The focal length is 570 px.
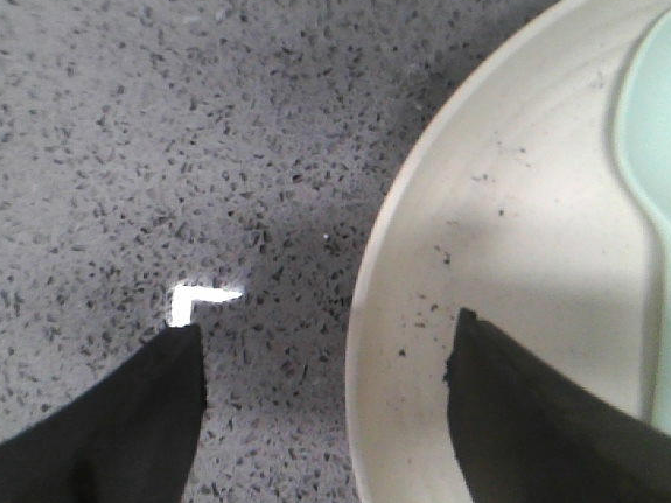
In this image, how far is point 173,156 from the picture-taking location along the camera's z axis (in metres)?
0.16

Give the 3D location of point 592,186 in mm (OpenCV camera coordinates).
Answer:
(67, -17, 152)

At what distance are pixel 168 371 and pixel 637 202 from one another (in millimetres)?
125

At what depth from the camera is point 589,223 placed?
15.3 cm

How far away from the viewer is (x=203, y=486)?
165 millimetres

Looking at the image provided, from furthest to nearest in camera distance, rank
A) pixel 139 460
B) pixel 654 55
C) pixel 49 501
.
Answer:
pixel 654 55
pixel 139 460
pixel 49 501

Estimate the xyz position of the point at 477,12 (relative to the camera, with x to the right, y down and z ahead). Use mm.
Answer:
(38, -63, 151)

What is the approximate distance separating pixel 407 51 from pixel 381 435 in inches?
3.94

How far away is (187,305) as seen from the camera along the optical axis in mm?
161

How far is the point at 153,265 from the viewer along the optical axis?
0.527 feet

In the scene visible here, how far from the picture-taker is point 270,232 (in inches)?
6.23

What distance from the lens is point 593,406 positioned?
83 mm

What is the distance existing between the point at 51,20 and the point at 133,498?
0.13 metres

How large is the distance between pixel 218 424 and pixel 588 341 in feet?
0.34

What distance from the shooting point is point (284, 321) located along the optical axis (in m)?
0.16

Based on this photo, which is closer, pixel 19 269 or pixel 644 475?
pixel 644 475

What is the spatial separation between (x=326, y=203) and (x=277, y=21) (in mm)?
51

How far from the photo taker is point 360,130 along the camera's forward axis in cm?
15.5

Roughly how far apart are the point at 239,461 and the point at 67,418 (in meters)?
0.09

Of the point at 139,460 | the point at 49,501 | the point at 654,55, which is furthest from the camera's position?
the point at 654,55

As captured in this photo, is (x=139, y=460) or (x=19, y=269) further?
(x=19, y=269)

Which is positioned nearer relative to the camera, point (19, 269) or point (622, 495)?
point (622, 495)

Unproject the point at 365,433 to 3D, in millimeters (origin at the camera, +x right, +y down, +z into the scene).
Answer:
(7, 43, 138)
